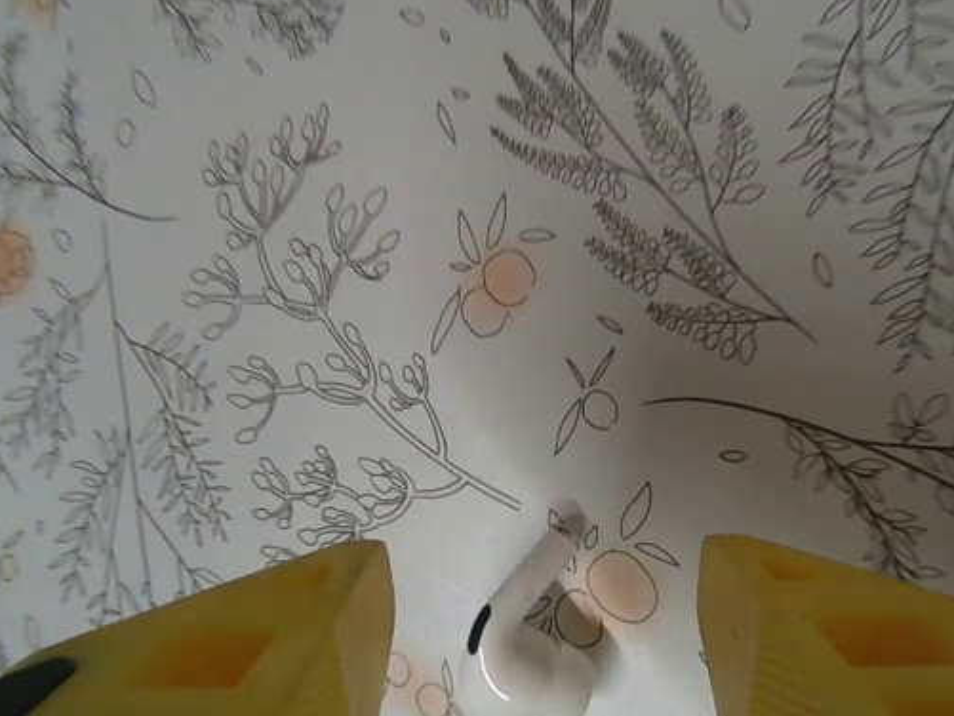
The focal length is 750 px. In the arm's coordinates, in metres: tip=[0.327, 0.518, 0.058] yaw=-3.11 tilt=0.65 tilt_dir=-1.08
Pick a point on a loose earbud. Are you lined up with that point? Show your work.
Loose earbud: at (532, 640)
Where the gripper would land, going straight down: (614, 520)
Gap right in the picture ≈ -0.014 m
Gap up in the picture ≈ -0.020 m
Picture right, in the arm's axes = (cos(yaw), sin(yaw)) = (cos(-3.11), sin(-3.11)) = (-1.000, -0.032)
Picture up, in the arm's axes = (-sin(yaw), cos(yaw)) = (0.032, -1.000)
Move = gap right × picture right + gap up × picture up = -0.014 × (-1.000, -0.032) + (-0.020) × (0.032, -1.000) = (0.013, 0.020) m
New position = tip + move = (0.327, 0.518) + (0.013, 0.020) = (0.340, 0.538) m
Length of the move = √(0.013² + 0.020²) = 0.024 m
Lined up (within 0.02 m)? 0.024 ≥ 0.02, so no
